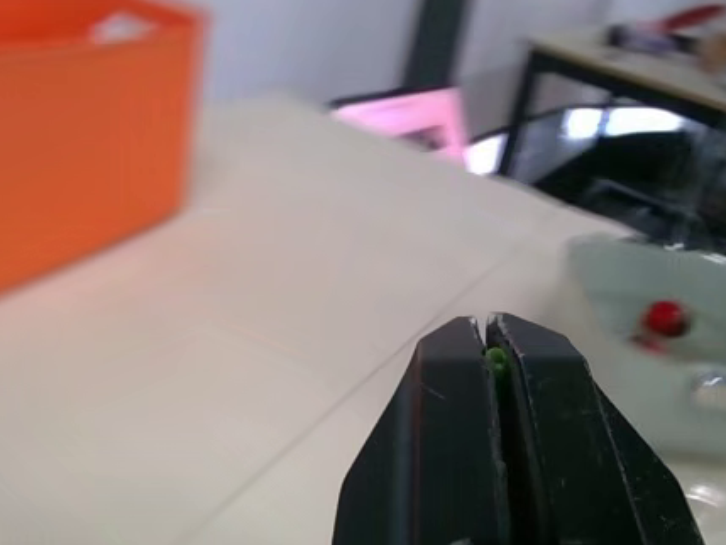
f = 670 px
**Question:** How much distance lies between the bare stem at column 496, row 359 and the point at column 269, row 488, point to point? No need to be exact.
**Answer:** A straight line from the bare stem at column 496, row 359 to the point at column 269, row 488 would be 265 mm long.

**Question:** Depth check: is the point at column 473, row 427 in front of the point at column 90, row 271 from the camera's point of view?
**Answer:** yep

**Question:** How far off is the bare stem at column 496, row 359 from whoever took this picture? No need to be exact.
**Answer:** From the lens, the bare stem at column 496, row 359 is about 79 mm away.

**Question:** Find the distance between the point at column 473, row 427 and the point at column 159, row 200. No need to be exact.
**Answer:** The estimated distance from the point at column 159, row 200 to the point at column 473, row 427 is 467 mm.

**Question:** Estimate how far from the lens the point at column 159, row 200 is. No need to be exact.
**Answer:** In camera coordinates, the point at column 159, row 200 has a depth of 500 mm.

